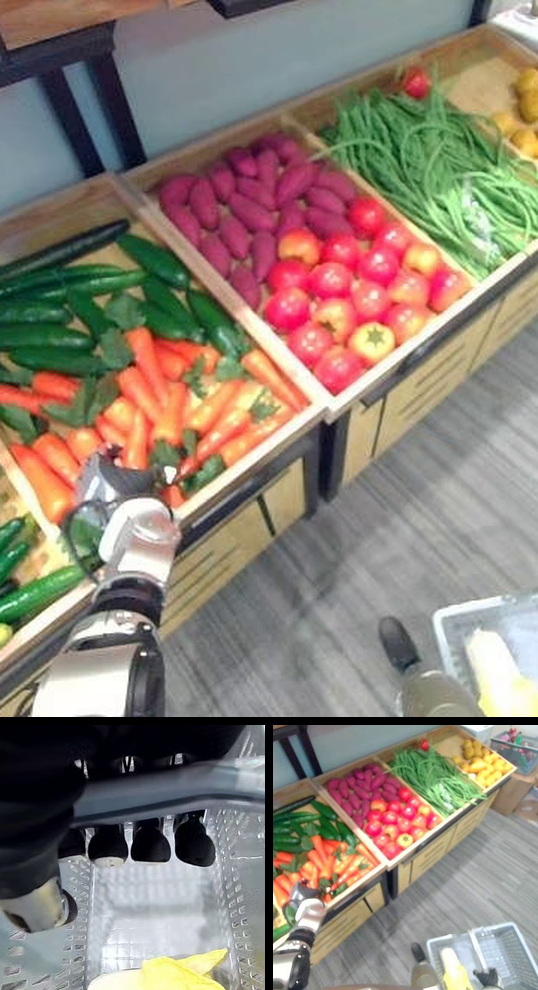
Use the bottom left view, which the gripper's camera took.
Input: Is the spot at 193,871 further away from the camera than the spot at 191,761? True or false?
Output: true
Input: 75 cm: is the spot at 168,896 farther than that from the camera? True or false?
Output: false
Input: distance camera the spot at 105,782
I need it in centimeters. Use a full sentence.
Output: The distance from the camera to the spot at 105,782 is 7 cm.
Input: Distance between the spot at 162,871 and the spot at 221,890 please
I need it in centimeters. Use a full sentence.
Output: The distance from the spot at 162,871 to the spot at 221,890 is 9 cm.
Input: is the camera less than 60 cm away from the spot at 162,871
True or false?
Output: true
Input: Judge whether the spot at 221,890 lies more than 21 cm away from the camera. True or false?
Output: true
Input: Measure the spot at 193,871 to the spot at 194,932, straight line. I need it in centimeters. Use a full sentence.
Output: In the real scene, the spot at 193,871 and the spot at 194,932 are separated by 9 cm, point to point.
